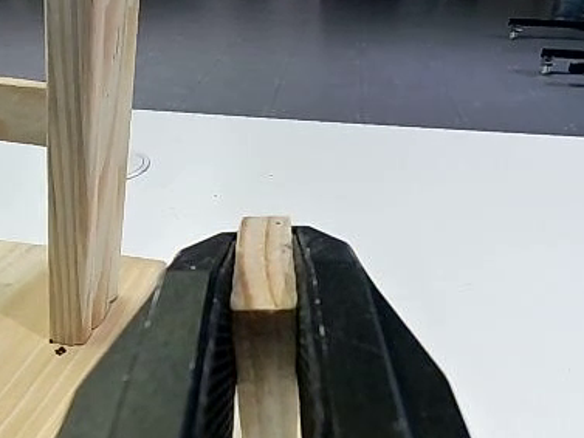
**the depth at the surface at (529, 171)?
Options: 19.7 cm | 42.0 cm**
42.0 cm

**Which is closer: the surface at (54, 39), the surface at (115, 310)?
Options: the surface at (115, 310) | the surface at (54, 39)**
the surface at (54, 39)

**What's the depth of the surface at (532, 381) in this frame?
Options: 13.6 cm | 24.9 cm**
24.9 cm

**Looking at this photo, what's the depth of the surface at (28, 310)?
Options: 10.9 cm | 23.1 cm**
23.1 cm

